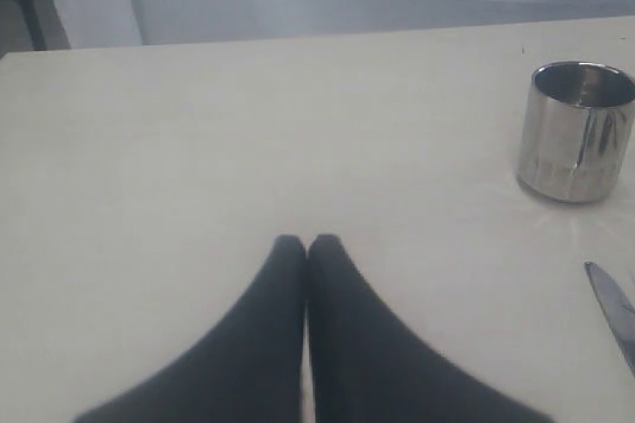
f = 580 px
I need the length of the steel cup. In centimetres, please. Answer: ~10 centimetres
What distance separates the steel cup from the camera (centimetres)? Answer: ~38 centimetres
